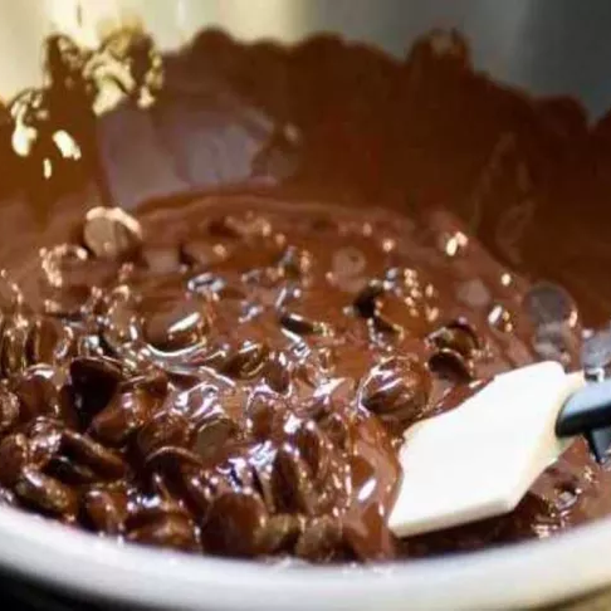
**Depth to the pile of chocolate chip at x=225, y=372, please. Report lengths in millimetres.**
Depth: 664 millimetres.

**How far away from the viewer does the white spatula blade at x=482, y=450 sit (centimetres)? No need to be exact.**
Maybe 60 centimetres.

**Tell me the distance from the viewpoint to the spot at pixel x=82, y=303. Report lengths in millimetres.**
Close to 704 millimetres.

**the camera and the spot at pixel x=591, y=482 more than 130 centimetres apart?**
no

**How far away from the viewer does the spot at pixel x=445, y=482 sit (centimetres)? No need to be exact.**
Approximately 60 centimetres.

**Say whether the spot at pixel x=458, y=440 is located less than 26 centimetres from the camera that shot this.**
no

